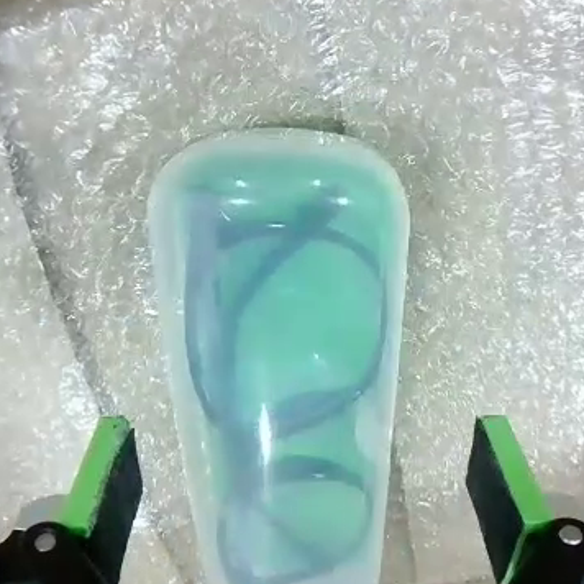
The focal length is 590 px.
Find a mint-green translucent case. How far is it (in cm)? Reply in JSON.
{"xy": [281, 371], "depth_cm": 15.2}
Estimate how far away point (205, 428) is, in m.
0.16
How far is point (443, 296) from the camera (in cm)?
16.9
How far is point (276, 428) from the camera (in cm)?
15.8
